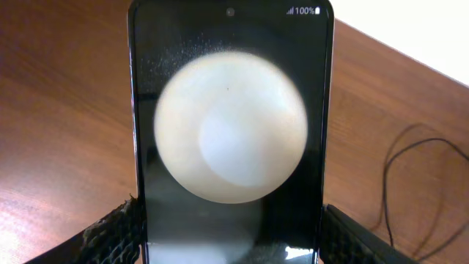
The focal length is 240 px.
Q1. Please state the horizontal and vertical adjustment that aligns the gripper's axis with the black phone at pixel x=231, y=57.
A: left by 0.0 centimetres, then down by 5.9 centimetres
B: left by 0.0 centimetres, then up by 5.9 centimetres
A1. B

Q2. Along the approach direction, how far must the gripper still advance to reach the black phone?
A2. 1.8 centimetres

